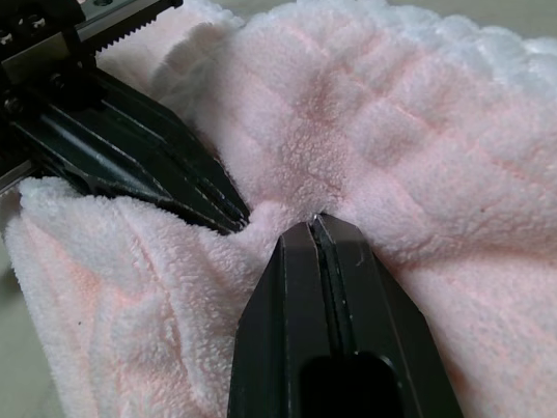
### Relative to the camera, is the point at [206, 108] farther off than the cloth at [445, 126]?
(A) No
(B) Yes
B

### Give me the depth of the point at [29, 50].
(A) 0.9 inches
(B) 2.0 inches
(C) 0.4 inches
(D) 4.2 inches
D

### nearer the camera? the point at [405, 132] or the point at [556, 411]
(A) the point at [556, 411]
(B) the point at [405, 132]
A

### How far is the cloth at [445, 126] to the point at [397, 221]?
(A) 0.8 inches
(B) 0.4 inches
A

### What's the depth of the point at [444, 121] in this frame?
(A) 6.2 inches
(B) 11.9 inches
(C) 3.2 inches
C

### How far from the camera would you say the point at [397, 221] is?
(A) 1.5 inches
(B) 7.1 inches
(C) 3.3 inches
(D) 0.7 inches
C

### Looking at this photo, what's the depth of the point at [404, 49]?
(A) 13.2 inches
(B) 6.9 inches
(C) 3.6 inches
C

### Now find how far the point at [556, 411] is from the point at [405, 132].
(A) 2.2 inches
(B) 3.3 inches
A

